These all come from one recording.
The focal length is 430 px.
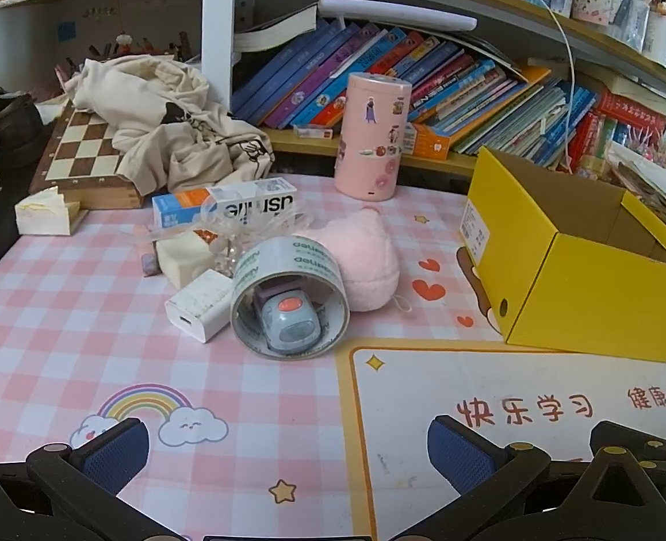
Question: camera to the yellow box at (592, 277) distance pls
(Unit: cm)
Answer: Maybe 32.2 centimeters.

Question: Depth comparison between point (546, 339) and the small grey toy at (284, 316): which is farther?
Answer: Point (546, 339) is the more distant one.

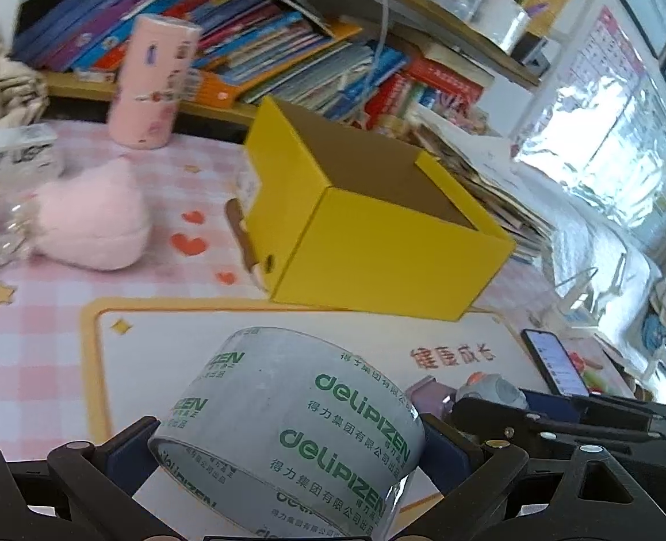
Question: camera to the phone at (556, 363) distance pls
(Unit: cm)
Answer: The depth is 51.9 centimeters.

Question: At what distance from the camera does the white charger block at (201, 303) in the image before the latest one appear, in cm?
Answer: The depth is 31.6 centimeters.

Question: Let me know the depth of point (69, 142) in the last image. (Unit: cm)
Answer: About 42.7 centimeters.

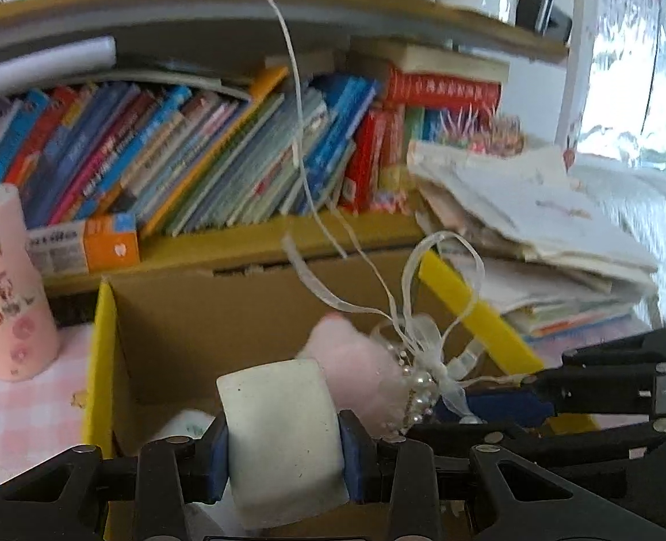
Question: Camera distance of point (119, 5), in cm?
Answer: Roughly 33.1 centimeters.

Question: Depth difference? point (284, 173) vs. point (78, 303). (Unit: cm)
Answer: 11.0 centimeters, approximately.

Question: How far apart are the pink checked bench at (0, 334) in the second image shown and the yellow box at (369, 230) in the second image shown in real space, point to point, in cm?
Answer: Around 28.6 centimeters.

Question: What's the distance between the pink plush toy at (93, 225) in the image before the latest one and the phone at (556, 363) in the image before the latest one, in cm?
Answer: Best guess: 55.6 centimeters.

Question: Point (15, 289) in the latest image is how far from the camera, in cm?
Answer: I'd say 27.9 centimeters.

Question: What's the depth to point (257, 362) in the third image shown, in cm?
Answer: About 31.7 centimeters.

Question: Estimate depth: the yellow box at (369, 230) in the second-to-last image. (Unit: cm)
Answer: Around 34.8 centimeters.

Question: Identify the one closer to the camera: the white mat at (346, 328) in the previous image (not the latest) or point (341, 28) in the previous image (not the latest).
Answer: Going with the white mat at (346, 328) in the previous image (not the latest).

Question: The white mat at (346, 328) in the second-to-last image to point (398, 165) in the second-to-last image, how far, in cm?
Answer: About 28.3 centimeters apart.

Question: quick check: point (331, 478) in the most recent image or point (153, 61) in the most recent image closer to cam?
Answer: Point (331, 478) in the most recent image is closest.

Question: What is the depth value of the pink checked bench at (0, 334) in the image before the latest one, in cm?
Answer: It's 21.7 centimeters away.

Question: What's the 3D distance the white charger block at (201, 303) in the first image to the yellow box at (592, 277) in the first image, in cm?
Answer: Approximately 32.6 centimeters.

